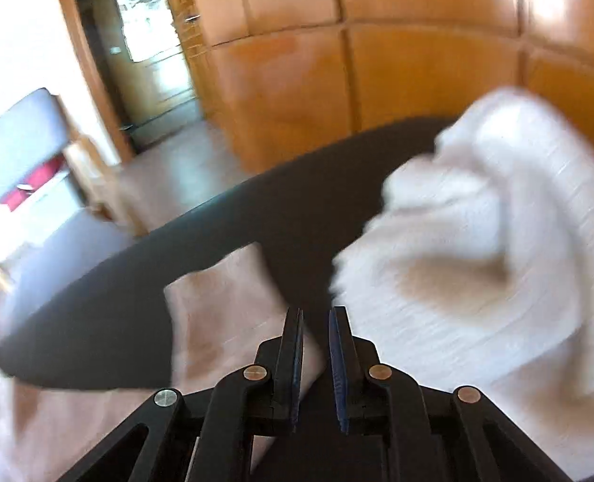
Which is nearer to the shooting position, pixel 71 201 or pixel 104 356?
pixel 104 356

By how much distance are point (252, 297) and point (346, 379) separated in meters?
0.199

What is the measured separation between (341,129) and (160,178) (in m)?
1.551

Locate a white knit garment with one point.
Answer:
(514, 267)

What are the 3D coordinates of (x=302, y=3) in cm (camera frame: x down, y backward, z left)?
(-62.0, -57.5, -0.5)

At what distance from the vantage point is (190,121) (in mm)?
2731

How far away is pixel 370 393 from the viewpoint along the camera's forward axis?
0.233ft

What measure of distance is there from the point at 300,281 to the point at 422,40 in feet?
1.675

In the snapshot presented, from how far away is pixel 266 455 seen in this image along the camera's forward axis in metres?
0.158

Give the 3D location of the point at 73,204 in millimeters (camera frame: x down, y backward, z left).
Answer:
(-269, -1669, 1640)

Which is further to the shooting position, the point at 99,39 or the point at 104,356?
the point at 99,39

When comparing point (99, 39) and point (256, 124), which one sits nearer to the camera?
point (256, 124)

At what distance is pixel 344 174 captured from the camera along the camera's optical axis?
391 millimetres

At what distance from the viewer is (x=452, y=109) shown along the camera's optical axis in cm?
48.1

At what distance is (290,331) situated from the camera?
3.82 inches

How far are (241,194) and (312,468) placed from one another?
34.4 centimetres

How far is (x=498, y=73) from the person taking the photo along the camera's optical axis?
0.350m

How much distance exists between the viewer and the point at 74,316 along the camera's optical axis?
0.300 m
